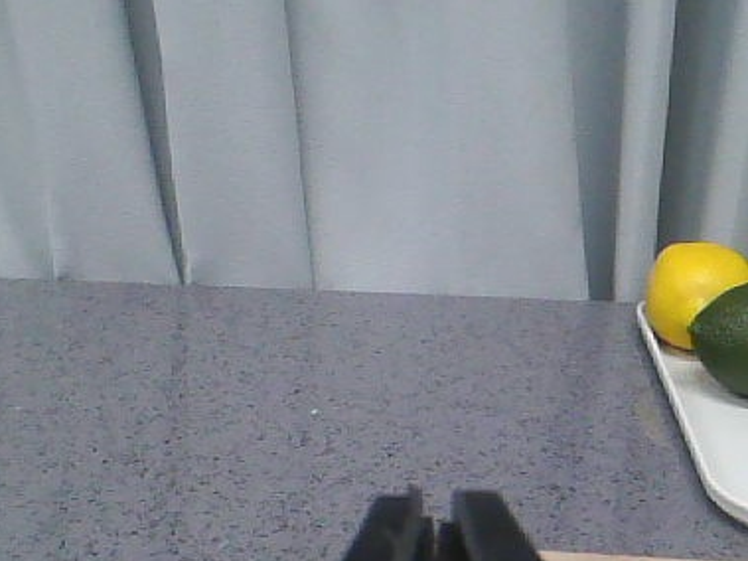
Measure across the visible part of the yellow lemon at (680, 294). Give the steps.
Actual span ≈ 6.3 cm
Endpoints: (653, 326), (723, 245)
Apparent span = √((723 − 653)² + (326 − 245)²) = 107 px
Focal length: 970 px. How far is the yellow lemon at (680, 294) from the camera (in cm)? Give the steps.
Distance = focal length × actual span ÷ apparent span = 970 × 6.3 ÷ 107 = 57.1 cm
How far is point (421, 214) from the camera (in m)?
0.650
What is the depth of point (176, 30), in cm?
59.1
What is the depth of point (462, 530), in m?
0.111
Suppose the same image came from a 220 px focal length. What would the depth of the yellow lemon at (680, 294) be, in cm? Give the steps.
Distance = focal length × actual span ÷ apparent span = 220 × 6.3 ÷ 107 = 13.0 cm
